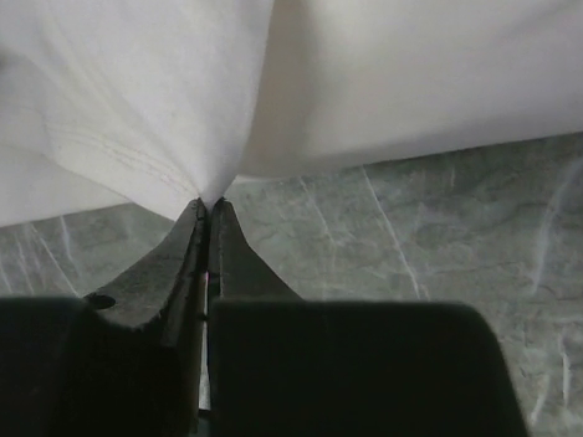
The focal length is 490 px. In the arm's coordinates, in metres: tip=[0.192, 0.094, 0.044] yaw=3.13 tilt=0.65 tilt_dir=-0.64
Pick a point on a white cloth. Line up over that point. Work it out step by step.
White cloth: pixel (440, 16)
Going straight down, the gripper lands at: (258, 169)
Offset right in the picture ~ 0.048 m
Offset up in the picture ~ 0.058 m
Picture right, in the arm's axes = (cos(yaw), sin(yaw)) = (cos(3.13), sin(3.13)) = (-1.000, 0.012)
Picture up, in the arm's axes = (-sin(yaw), cos(yaw)) = (-0.012, -1.000)
Move = offset right * picture right + offset up * picture up = 0.048 * (-1.000, 0.012) + 0.058 * (-0.012, -1.000) = (-0.049, -0.057) m
New position = tip + move = (0.192, 0.094) + (-0.049, -0.057) = (0.143, 0.037) m
Distance to move = sqrt((-0.049)**2 + (-0.057)**2) = 0.075 m
Lined up already (within 0.02 m)? 0.075 >= 0.02, so no
